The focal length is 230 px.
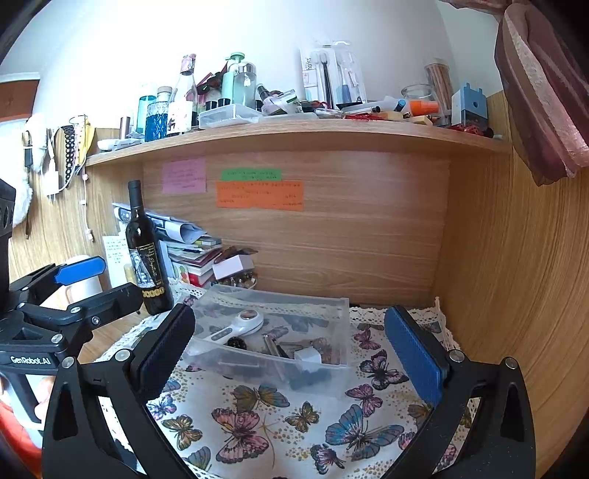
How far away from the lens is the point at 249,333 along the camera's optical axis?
0.378 metres

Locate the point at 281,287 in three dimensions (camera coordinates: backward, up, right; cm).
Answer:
(-53.9, -10.2, -2.0)

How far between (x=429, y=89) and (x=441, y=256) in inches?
13.08

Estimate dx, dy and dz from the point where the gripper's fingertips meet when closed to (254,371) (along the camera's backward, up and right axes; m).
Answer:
(-0.139, -0.133, -0.048)

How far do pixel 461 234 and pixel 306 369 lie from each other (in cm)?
34.4

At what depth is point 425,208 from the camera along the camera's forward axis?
407mm

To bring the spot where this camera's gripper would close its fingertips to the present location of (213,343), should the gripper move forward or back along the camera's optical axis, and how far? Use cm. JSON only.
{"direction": "forward", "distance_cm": 13.5}

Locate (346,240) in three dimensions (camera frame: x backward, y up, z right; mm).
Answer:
(-472, 9, 120)

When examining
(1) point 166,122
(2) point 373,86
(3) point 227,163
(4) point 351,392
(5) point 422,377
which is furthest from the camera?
(3) point 227,163

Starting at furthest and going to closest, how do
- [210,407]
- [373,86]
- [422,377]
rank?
[373,86] > [210,407] > [422,377]

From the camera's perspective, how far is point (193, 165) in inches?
19.49

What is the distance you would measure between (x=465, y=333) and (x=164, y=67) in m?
0.914

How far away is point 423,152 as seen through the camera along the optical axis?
1.094 feet

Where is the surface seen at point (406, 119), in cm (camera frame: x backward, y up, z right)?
(-20.5, 14.2, 13.3)

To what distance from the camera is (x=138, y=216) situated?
0.377 metres

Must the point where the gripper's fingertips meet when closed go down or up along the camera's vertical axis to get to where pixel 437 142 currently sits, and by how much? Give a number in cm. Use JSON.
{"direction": "up", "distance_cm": 15.7}

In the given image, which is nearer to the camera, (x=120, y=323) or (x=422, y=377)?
(x=422, y=377)

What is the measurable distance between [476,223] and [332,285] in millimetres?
336

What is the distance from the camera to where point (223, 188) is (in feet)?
1.640

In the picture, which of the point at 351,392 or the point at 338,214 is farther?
the point at 338,214

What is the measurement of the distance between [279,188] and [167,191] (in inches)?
12.39

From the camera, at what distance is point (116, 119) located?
1.259 ft

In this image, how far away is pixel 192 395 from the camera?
245mm

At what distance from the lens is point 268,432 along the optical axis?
20.3cm

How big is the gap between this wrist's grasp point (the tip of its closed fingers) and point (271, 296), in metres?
0.286

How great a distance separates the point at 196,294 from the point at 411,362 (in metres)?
0.468

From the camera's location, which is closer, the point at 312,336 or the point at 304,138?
the point at 304,138
